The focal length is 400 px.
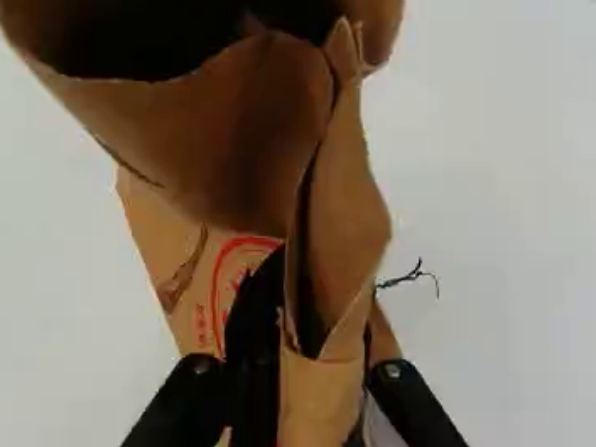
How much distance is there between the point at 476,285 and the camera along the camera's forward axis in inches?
29.82

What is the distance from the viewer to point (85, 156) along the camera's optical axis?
794 millimetres

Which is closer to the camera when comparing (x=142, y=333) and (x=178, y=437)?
(x=178, y=437)

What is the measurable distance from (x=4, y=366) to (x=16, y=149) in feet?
1.362

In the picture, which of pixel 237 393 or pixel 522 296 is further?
pixel 522 296

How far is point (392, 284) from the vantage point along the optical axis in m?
0.754

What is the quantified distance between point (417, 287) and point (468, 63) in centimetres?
49.5

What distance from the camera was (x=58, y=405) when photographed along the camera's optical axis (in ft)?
2.319

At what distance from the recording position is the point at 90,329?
2.402 feet

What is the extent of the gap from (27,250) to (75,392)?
276 mm

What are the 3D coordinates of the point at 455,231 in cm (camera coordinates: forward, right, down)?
(77.6, 30.3, 1.4)

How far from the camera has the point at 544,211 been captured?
2.574 ft

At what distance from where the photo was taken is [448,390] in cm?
72.5

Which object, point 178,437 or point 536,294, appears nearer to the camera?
point 178,437

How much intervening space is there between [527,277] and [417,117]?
0.376m

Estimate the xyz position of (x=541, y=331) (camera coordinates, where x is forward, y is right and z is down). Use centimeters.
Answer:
(74.4, 44.5, 19.6)

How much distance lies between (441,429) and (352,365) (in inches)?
1.35

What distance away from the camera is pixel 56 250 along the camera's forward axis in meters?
0.758

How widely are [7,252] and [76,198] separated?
0.159m

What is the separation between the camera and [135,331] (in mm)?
733

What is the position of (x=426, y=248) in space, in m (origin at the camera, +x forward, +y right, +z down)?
(0.770, 0.244, 0.045)
